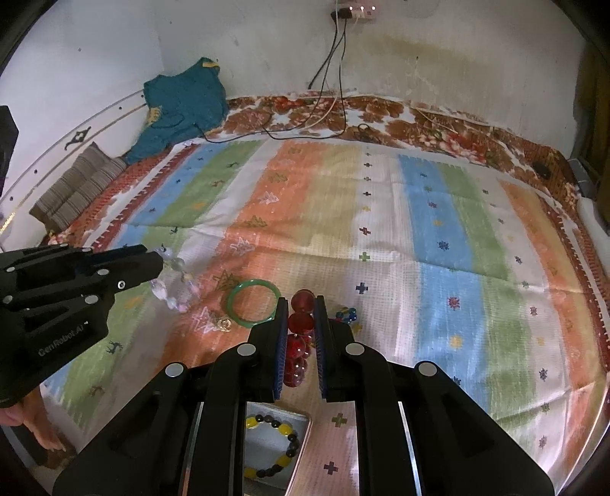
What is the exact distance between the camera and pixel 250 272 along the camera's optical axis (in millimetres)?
329

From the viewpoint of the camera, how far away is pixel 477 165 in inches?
21.37

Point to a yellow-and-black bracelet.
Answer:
[275, 446]

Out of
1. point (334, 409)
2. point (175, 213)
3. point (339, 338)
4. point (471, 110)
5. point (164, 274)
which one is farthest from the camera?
point (471, 110)

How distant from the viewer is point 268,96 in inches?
33.15

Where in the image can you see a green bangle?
(252,303)

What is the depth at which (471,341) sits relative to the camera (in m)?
0.233

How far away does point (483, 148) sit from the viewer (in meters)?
0.572

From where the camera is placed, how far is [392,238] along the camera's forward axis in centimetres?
35.7

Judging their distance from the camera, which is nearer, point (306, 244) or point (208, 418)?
point (208, 418)

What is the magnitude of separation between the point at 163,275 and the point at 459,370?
1.054 feet

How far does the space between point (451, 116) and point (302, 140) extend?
604 millimetres

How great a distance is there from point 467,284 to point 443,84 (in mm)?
813

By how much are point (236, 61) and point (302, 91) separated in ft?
1.122

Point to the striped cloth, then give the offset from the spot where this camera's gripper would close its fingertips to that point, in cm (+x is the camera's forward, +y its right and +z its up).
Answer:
(439, 237), offset (22.8, 23.1, 5.8)

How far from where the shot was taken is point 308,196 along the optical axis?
43.8 cm

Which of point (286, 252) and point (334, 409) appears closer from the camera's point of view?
point (334, 409)

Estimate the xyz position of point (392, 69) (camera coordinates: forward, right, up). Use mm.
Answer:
(647, 336, 681)

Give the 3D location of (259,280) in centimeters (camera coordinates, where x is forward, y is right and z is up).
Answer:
(32.0, -6.2, -4.2)

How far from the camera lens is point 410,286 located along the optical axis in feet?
0.961

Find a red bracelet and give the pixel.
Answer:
(299, 336)
